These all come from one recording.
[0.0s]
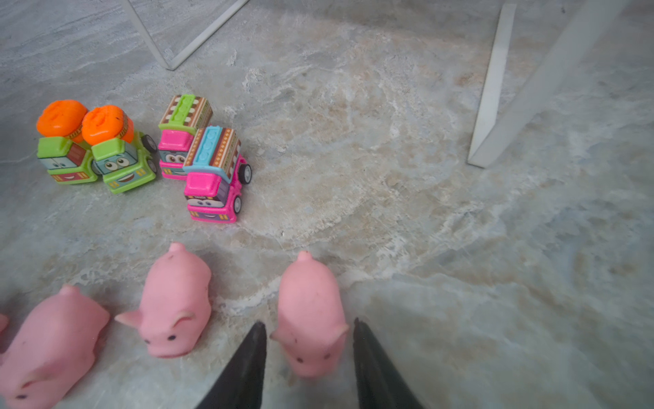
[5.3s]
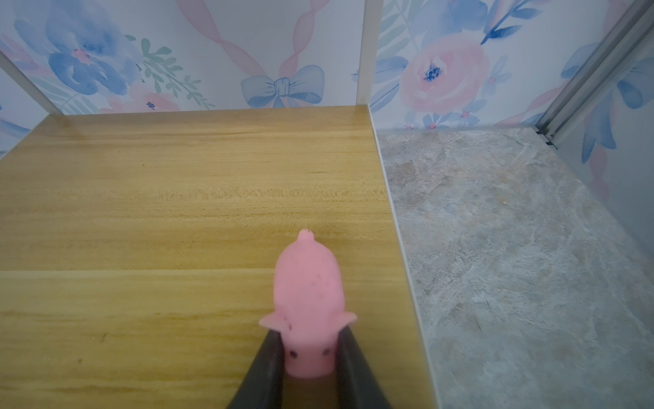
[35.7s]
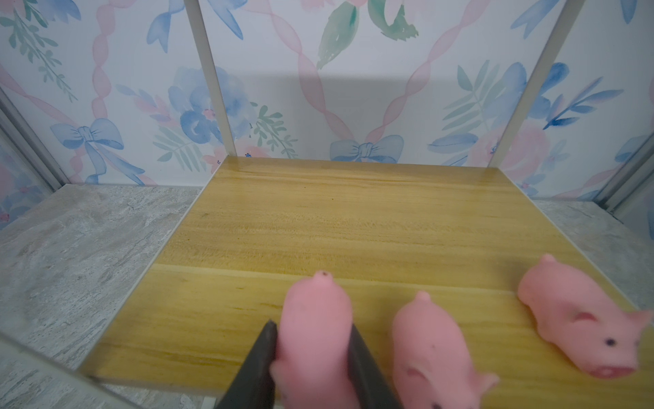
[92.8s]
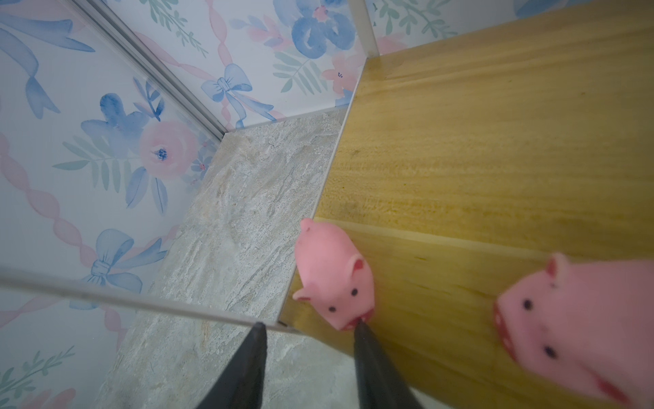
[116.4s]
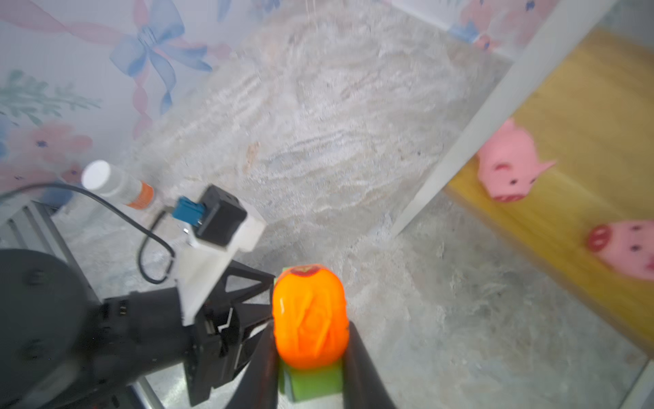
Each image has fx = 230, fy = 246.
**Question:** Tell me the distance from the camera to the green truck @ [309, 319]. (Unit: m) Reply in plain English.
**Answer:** 0.077 m from the camera.

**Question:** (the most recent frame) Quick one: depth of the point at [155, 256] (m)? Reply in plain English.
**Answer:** It's roughly 0.353 m from the lens.

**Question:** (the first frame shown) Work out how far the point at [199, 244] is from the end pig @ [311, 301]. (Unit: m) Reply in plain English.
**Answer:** About 0.090 m, straight-line.

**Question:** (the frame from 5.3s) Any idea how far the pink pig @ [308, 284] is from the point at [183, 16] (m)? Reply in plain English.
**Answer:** Just about 0.400 m.

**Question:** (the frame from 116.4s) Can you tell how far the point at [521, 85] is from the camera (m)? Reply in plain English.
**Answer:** I'd say 0.091 m.

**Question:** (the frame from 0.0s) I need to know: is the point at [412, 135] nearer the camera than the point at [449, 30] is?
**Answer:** yes

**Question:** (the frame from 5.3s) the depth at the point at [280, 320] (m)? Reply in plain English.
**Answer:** I'd estimate 0.081 m.

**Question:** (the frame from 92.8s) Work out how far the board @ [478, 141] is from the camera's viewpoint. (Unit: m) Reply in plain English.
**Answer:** About 0.117 m.

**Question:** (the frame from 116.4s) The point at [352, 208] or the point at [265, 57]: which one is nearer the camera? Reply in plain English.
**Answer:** The closer one is the point at [352, 208].

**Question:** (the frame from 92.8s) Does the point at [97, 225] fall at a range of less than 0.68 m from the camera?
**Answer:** yes

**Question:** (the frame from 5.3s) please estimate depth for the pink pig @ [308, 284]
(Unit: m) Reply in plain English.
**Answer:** It's roughly 0.085 m from the lens.

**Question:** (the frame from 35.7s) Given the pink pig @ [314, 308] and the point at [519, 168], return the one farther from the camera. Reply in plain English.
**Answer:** The point at [519, 168] is farther.

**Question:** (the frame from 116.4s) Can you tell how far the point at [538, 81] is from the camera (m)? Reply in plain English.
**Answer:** 0.087 m or so.

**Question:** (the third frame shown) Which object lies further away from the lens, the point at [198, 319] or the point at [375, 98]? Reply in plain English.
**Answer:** The point at [375, 98], by depth.

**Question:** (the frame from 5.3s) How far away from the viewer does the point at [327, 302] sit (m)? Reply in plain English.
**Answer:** Its depth is about 0.083 m.

